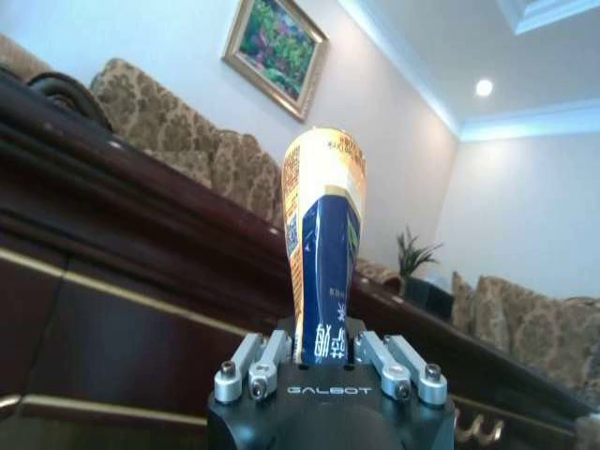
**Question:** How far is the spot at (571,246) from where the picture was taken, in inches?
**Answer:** Maybe 102.7 inches.

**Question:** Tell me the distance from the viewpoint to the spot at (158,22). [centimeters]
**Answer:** Close to 204.0 centimeters.

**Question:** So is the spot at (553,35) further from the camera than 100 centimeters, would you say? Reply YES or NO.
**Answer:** YES.

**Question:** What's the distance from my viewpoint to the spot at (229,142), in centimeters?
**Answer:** It's 215.1 centimeters away.

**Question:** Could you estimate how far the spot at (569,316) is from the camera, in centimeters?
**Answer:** Approximately 201.0 centimeters.

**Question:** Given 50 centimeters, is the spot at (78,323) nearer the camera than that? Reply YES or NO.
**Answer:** YES.

